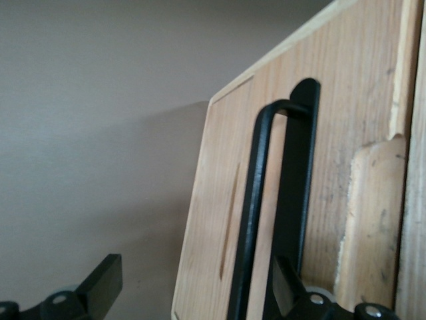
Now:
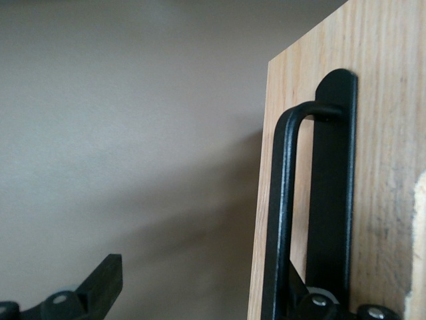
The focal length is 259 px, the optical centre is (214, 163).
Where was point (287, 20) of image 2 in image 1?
[203, 10]
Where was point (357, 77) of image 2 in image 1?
moved
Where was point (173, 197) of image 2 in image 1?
[50, 170]
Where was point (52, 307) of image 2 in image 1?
on the gripper
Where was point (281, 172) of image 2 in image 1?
moved
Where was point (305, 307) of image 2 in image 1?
on the gripper
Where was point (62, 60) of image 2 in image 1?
out of view
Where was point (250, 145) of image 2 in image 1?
[148, 127]
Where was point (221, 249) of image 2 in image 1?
[103, 232]
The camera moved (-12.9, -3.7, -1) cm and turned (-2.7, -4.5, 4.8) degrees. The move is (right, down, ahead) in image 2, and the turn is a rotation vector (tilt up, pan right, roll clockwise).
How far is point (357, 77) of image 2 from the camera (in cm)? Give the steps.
In image 1: it moved, so can't triangulate
Depth ≈ 13.8 cm
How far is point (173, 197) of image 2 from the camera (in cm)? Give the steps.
In image 1: (50, 170)
Lens distortion: small
With the camera's turn undone = (50, 170) rotated by (2.7, 4.5, -4.8) degrees = (78, 170)
Disparity in x = 78 − 173 = -95 px
Pixels from centre = 78 − 214 = -136 px
Depth = (focal length × move right − pixels from centre × move ahead) ÷ disparity = (259 × (-12.9) − (-136) × (-1)) ÷ (-95) = (-3341.1 − 136) ÷ (-95) = -3477.1 ÷ (-95) = 36.6 cm
